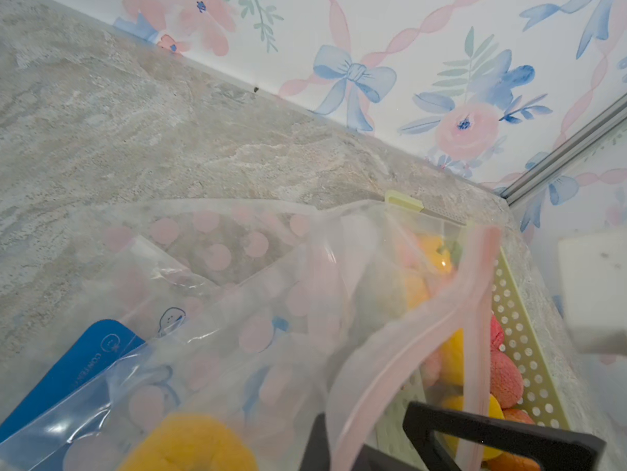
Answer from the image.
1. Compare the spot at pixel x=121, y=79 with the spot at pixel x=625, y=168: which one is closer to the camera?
the spot at pixel x=121, y=79
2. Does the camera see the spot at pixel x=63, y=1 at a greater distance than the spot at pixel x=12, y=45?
yes
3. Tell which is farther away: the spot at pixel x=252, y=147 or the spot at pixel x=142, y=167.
the spot at pixel x=252, y=147
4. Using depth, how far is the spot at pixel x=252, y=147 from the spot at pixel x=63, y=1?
282 millimetres
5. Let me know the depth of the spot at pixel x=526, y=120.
661 millimetres
